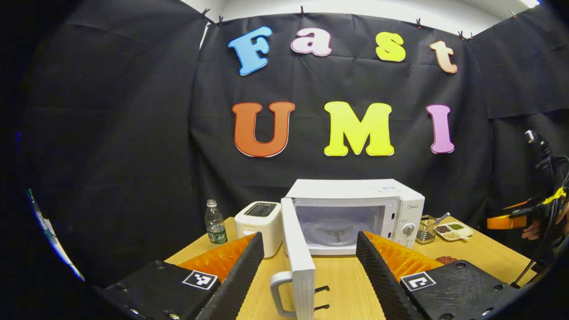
distance from camera to point <288, 236>? Answer: About 0.298 meters.
How much farther from the viewer is point <317, 162> than point <396, 201>? Answer: My estimate is 0.417 meters.
Measure the straight-line distance from point <289, 277> to point <396, 126>. Answer: It comes to 0.876 meters.
What depth would a depth sensor at the camera report for point <289, 277>? Answer: I'd estimate 0.225 meters.
What distance is there between point <335, 169> and point <288, 236>? Answer: Best guess: 0.617 meters.
